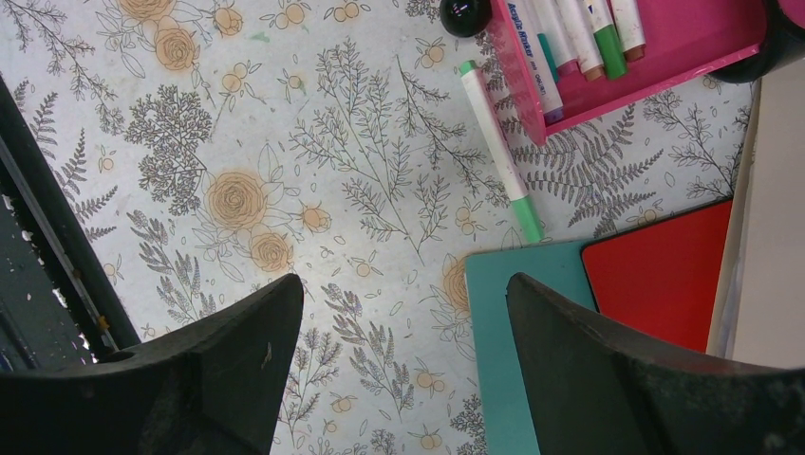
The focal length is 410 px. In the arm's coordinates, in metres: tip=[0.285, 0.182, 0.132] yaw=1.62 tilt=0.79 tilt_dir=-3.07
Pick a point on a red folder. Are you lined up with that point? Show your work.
Red folder: at (652, 267)
Spot straight below the gripper: (410, 242)
Offset right in the picture ≈ 0.157 m
Offset up in the picture ≈ -0.016 m
Picture right, in the arm's axes = (cos(yaw), sin(yaw)) = (cos(1.62), sin(1.62)) = (-0.049, 0.999)
Picture up, in the arm's axes = (-sin(yaw), cos(yaw)) = (-0.999, -0.049)
Move = offset right × picture right + offset up × picture up = 0.157 × (-0.049, 0.999) + (-0.016) × (-0.999, -0.049) = (0.008, 0.158) m
Target = tip + move = (0.285, 0.182) + (0.008, 0.158) = (0.293, 0.340) m
Distance to move = √(0.008² + 0.158²) = 0.158 m
Lined up (within 0.02 m)? 0.158 ≥ 0.02, so no
